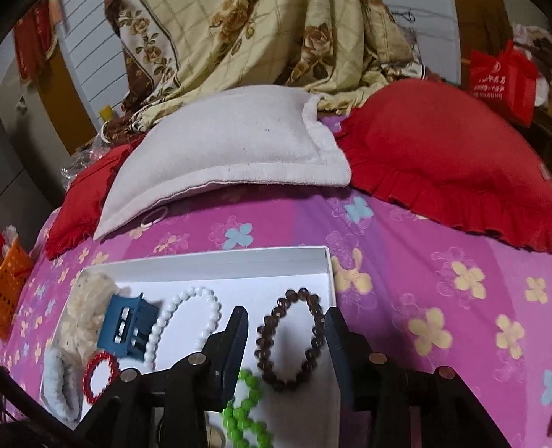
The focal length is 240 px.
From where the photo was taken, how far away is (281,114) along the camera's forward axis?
0.292 m

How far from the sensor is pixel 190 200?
346 mm

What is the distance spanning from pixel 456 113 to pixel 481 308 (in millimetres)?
235

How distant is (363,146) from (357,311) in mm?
219

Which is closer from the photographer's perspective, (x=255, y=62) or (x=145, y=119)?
(x=255, y=62)

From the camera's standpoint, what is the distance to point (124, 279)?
250mm

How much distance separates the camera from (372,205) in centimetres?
24.4

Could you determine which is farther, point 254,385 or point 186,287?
point 186,287

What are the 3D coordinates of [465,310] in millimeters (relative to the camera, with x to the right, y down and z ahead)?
(154, 65, 136)

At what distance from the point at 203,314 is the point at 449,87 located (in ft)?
1.521

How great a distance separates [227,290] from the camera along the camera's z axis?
0.210 m

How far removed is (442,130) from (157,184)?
0.369 metres

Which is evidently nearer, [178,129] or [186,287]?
[186,287]

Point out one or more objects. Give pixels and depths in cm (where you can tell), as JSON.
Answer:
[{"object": "green bead bracelet", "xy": [248, 419]}, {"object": "white pillow", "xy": [235, 144], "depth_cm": 26.5}, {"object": "white tray", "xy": [242, 258], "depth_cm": 20.2}, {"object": "white bead bracelet", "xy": [183, 323]}, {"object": "red bead bracelet", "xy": [101, 377]}, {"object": "dark brown bead bracelet", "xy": [290, 340]}]

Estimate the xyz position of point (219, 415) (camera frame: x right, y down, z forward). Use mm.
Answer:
(-43, 137, 126)

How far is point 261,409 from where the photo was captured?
0.125 m

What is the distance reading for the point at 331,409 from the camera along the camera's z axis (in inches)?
4.53

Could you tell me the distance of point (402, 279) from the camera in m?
0.174
